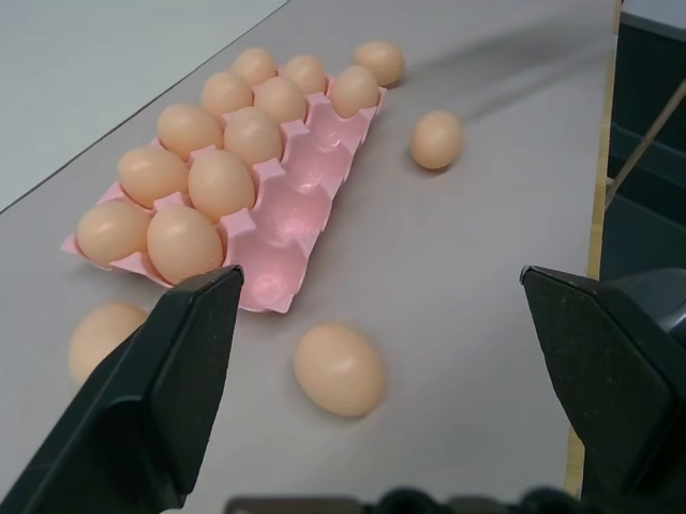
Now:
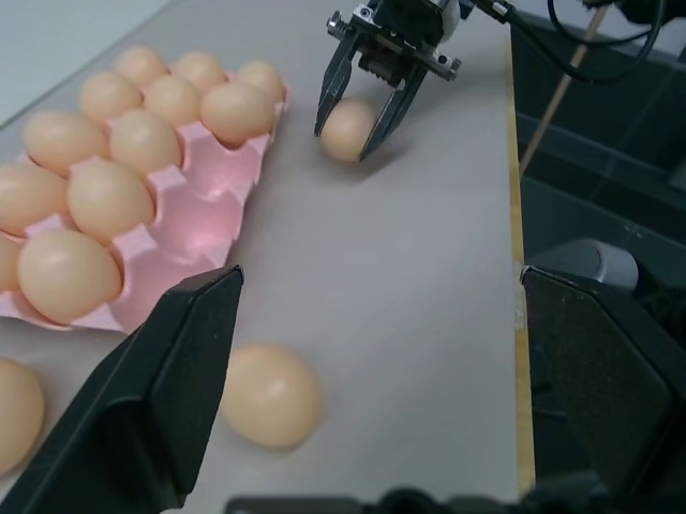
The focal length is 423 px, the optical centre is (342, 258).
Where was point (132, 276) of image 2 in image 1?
[233, 252]
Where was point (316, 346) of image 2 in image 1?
[385, 334]
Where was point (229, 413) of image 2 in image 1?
[304, 381]
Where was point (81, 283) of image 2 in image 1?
[194, 252]
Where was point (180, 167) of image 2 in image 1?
[280, 160]
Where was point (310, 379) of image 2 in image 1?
[378, 361]
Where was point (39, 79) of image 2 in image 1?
[166, 74]
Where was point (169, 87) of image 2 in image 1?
[277, 87]
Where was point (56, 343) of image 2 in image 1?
hidden
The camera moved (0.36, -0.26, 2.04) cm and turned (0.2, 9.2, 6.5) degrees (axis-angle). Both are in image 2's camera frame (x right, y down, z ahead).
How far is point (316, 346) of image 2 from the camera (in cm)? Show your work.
Same point in image 1: (385, 334)
Lens distortion: small
Corrected for the turn = (385, 334) rotated by (-0.2, -9.2, -6.5) degrees = (325, 334)
Disparity in y = 334 - 346 = -12 px
Pixels from centre = 334 - 258 = 76 px
Depth = (focal length * move down - pixels from centre * move ahead) / disparity = (423 * (-0.26) - 76 * 2.04) / (-12) = (-109.98 - 155.04) / (-12) = -265.02 / (-12) = 22.1 cm
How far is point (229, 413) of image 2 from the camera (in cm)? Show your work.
Same point in image 1: (304, 381)
Lens distortion: small
Corrected for the turn = (304, 381) rotated by (-0.2, -9.2, -6.5) degrees = (249, 393)
Disparity in x = 249 - 229 = 20 px
Pixels from centre = 249 - 342 = -93 px
Depth = (focal length * move right - pixels from centre * move ahead) / disparity = (423 * 0.36 - (-93) * 2.04) / 20 = (152.28 - (-189.72)) / 20 = 342 / 20 = 17.1 cm
